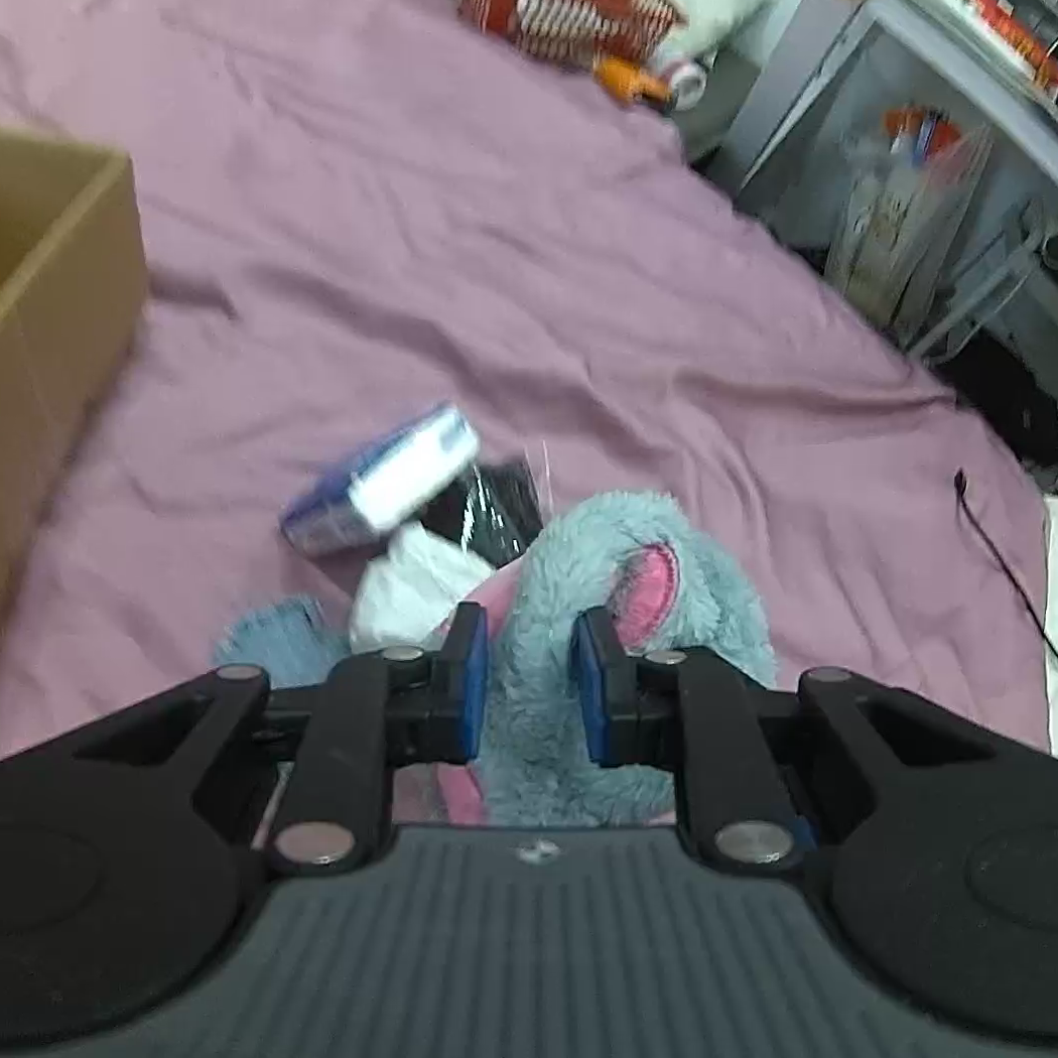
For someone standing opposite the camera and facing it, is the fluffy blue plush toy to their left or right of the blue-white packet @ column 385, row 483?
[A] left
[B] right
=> A
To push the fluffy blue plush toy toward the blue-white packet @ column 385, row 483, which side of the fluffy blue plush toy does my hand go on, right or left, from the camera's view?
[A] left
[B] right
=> B
